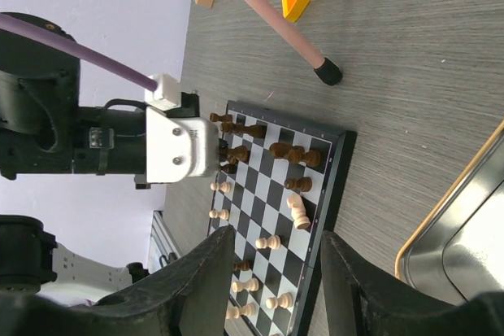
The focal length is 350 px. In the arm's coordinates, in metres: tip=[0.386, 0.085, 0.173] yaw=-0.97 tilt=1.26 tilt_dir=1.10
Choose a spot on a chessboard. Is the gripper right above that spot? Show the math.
Chessboard: at (255, 189)
Where the gripper would land: (470, 236)
Error right in the picture ≈ -0.274 m
Error up in the picture ≈ 0.060 m
Picture right, in the arm's axes = (cos(yaw), sin(yaw)) = (cos(-0.97), sin(-0.97)) = (0.565, -0.825)
Picture up, in the arm's axes = (-sin(yaw), cos(yaw)) = (0.825, 0.565)
Move = error right × picture right + error up × picture up = -0.274 × (0.565, -0.825) + 0.060 × (0.825, 0.565) = (-0.105, 0.260) m
New position = tip + move = (0.386, 0.085) + (-0.105, 0.260) = (0.281, 0.345) m
Distance to move = √((-0.105)² + 0.260²) = 0.280 m
Lined up (within 0.02 m)? 0.280 ≥ 0.02, so no
